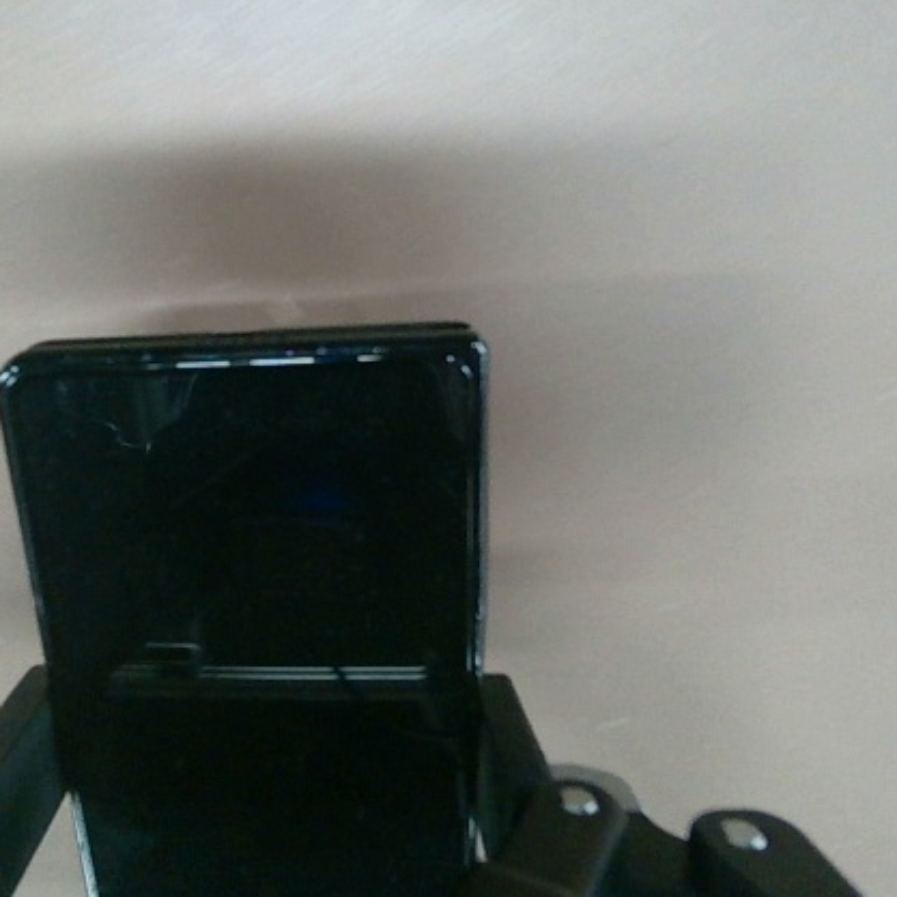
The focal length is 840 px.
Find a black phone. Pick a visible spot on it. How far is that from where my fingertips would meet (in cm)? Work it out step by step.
Where the fingertips would meet: at (277, 704), depth ≈ 16.4 cm
Black phone: at (252, 506), depth ≈ 12.5 cm
Forward = object depth − fingertip depth = 12.5 − 16.4 = -3.9 cm
Right of the fingertips ≈ -0.1 cm
Down from the fingertips ≈ -4.4 cm
Distance = √(forward² + right² + down²) = √((-3.9)² + (-0.1)² + (-4.4)²) = 5.9 cm
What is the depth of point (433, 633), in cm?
13.1
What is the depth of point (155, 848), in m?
0.143
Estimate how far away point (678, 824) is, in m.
0.225
